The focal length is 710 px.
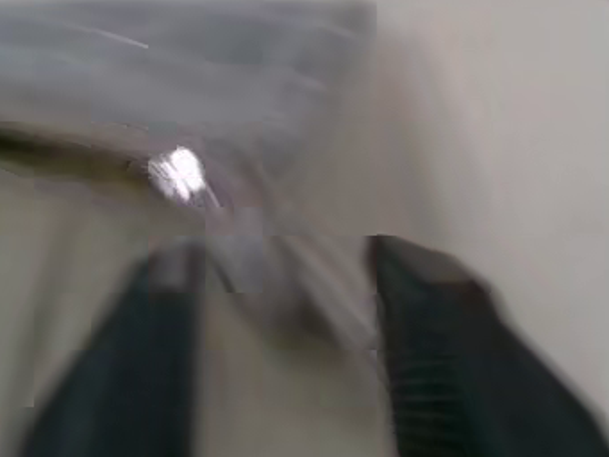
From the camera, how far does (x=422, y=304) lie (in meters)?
0.079

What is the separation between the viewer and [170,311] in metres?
0.077

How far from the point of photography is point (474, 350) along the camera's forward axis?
72 millimetres

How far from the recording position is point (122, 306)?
0.256 feet

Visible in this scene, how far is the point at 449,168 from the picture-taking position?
168mm

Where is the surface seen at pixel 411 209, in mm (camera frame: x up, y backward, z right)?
(4, -150, 22)

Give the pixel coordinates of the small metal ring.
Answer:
(175, 175)

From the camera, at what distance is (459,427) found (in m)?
0.068

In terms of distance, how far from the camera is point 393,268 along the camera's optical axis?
0.088 m

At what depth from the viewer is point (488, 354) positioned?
0.072 metres
